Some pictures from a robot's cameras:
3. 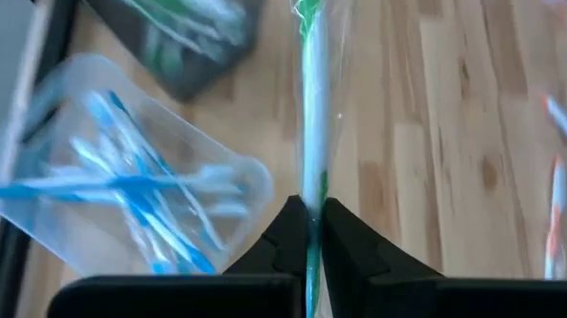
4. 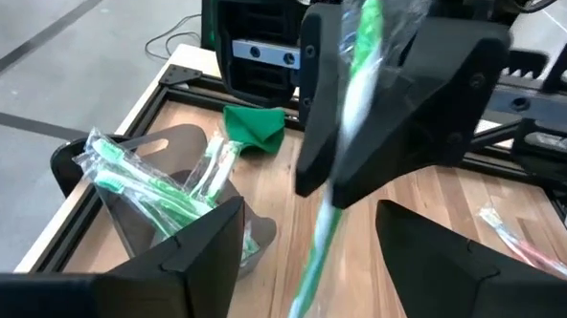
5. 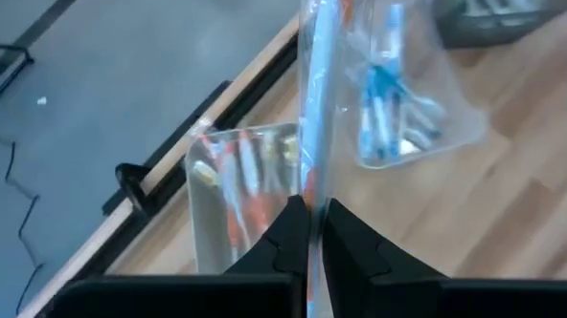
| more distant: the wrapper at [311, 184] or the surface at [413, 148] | The surface at [413, 148]. |
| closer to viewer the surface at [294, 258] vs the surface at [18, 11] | The surface at [294, 258]. |
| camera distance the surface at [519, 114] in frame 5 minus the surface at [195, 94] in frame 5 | -94.4 cm. |
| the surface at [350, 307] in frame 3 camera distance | 6.7 cm. |
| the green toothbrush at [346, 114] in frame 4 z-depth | 9.4 cm. |
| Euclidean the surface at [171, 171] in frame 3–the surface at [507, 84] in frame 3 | 40.5 cm. |
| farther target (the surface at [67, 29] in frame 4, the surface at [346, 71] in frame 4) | The surface at [67, 29] in frame 4. |
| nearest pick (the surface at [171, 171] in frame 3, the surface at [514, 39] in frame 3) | The surface at [171, 171] in frame 3. |
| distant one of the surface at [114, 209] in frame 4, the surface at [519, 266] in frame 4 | The surface at [114, 209] in frame 4. |
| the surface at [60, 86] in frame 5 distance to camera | 138.1 cm. |
